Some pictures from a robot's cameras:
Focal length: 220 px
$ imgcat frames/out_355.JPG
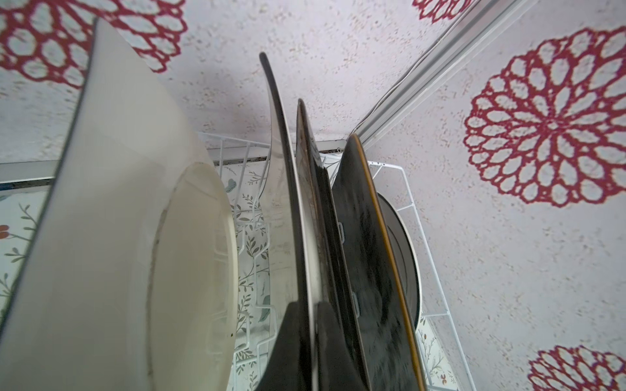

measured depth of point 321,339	72mm.
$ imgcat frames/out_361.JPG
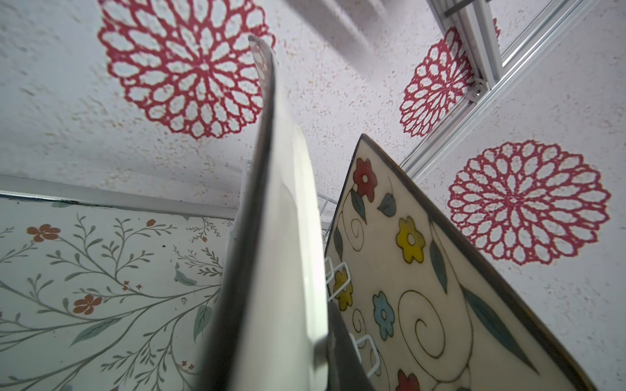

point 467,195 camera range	453mm.
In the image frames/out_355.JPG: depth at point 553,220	312mm.
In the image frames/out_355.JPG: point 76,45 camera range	185mm.
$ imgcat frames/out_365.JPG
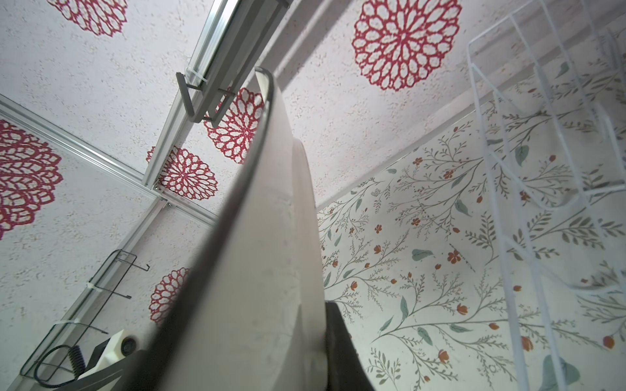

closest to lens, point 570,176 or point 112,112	Point 570,176.
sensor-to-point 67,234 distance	539mm.
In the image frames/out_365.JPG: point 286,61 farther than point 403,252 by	72mm.
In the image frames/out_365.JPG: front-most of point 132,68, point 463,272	Point 463,272.
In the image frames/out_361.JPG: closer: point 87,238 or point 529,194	Point 87,238.
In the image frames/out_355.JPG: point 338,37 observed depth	281mm.
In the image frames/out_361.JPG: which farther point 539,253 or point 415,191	Point 539,253.
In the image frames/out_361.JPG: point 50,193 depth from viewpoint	226mm.
